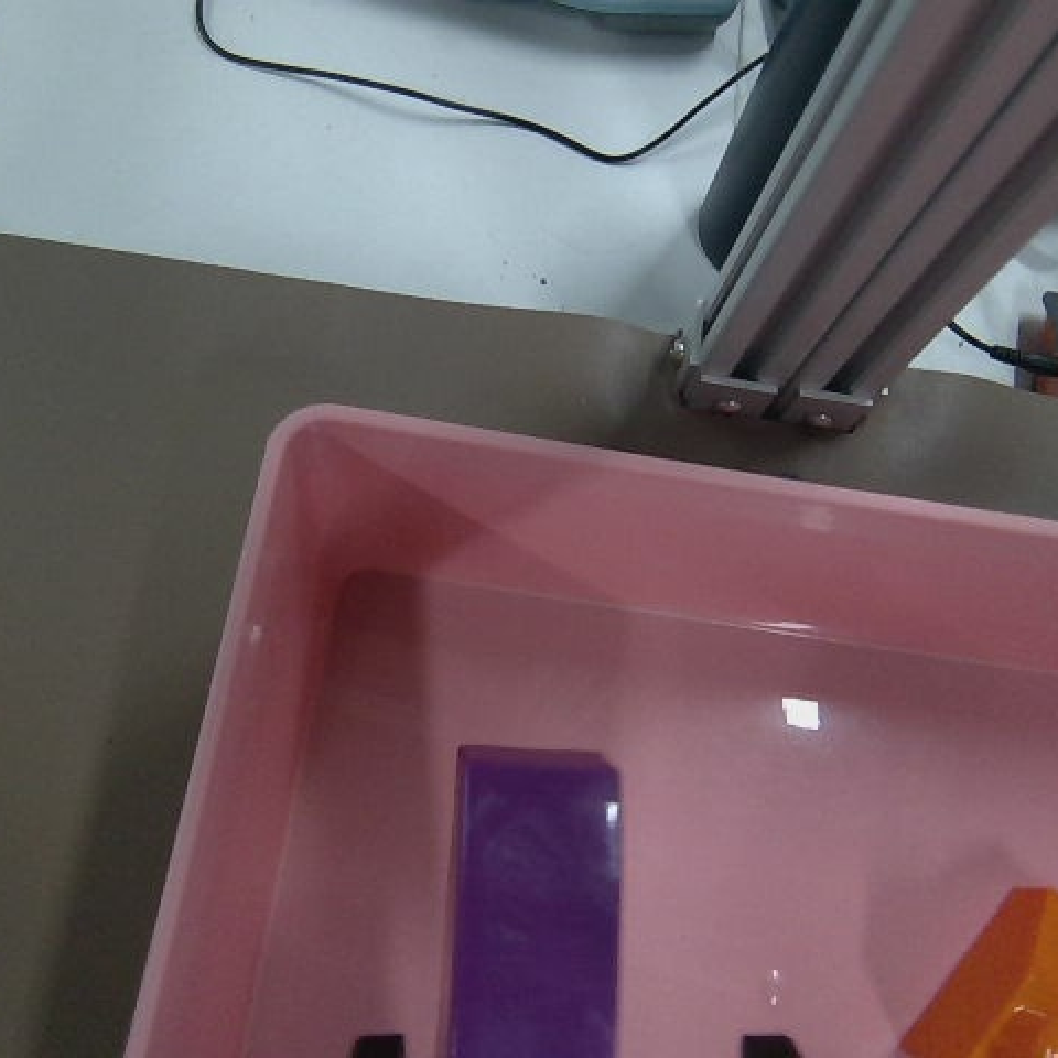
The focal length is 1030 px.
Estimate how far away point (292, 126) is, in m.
0.531
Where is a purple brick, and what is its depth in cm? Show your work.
Position in the image: (534, 904)
Edges: (455, 901), (620, 907)
Span in pixels = sqrt((620 - 455)**2 + (907 - 901)**2) = 165 px
True span ~ 4.6 cm
Distance from the camera = focal length * true span / span in pixels = 1030 * 4.6 / 165 = 28.7 cm
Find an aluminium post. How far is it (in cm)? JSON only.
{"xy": [900, 221], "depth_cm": 26.3}
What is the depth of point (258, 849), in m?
0.278
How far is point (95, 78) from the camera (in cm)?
53.0
